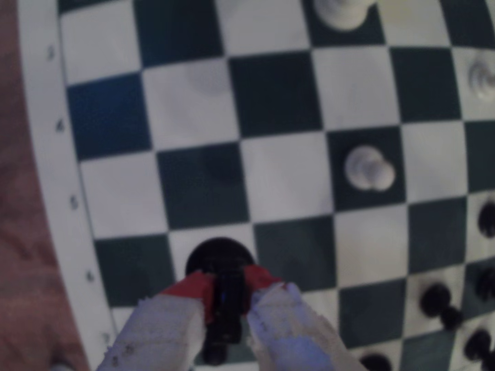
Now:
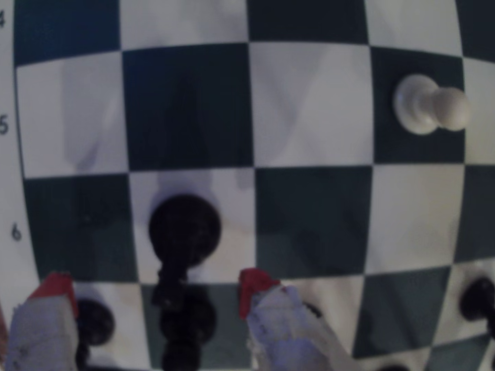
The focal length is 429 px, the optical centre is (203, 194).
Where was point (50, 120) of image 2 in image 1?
[110, 199]
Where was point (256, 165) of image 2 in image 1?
[252, 221]
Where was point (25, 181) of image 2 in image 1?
[95, 240]
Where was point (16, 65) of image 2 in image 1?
[79, 161]
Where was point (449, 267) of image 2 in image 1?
[405, 279]
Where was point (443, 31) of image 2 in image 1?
[383, 107]
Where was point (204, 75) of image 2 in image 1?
[213, 164]
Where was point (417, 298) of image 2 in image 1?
[381, 302]
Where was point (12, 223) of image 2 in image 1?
[87, 270]
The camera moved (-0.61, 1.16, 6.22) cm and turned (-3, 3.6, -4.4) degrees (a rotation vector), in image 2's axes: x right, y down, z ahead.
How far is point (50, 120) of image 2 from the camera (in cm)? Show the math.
Same point in image 1: (110, 199)
Lens distortion: too large to triangulate
Depth by eye ≈ 12.2 cm
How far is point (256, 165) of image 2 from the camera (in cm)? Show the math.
Same point in image 1: (252, 221)
Lens distortion: small
Corrected for the turn = (252, 221) rotated by (3, -3.6, 4.4) degrees = (223, 201)
Shift in y = 201 − 165 = 36 px
Pixels from centre = 201 − 194 = 7 px
Depth = (focal length × move down − pixels from centre × move ahead) / shift = (429 × 1.16 − 7 × 6.22) / 36 = (497.64 − 43.54) / 36 = 454.1 / 36 = 12.6 cm
